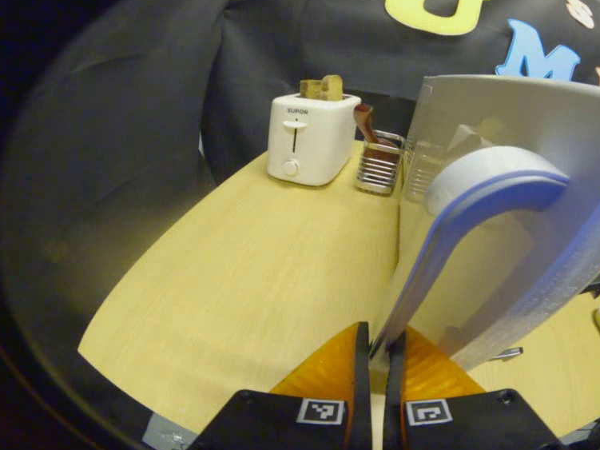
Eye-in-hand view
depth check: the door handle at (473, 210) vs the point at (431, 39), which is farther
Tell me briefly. Probably the point at (431, 39).
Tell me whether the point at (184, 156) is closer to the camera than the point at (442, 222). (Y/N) N
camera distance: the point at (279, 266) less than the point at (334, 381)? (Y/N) N
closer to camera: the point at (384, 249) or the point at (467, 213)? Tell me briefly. The closer one is the point at (467, 213).
